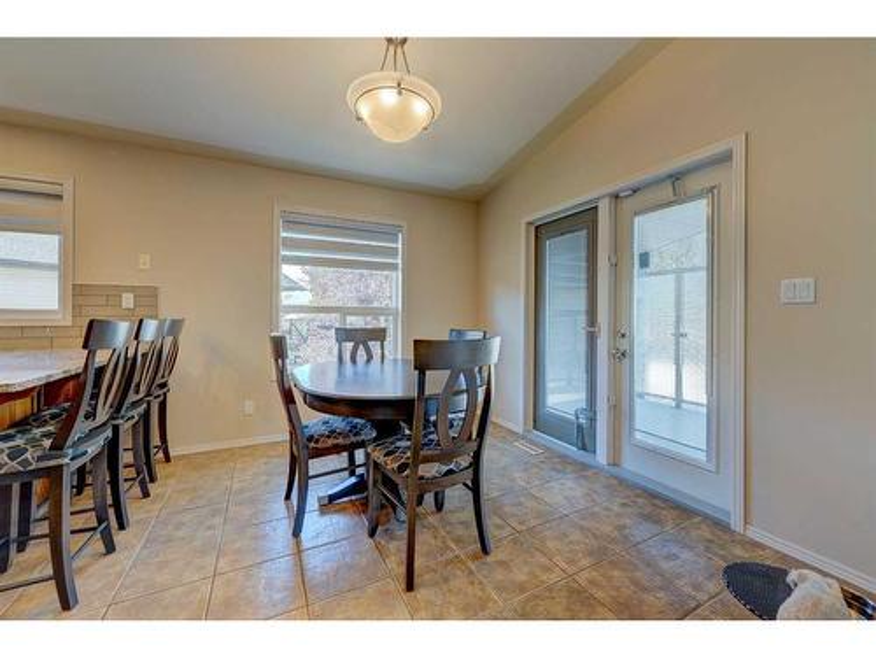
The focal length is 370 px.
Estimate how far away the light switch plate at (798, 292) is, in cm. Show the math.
Edges: (780, 291), (816, 291)
True size ~ 16.1 cm
Apparent size = 816 - 780 = 36 px
Distance = focal length * true size / apparent size = 370 * 16.1 / 36 = 165.5 cm
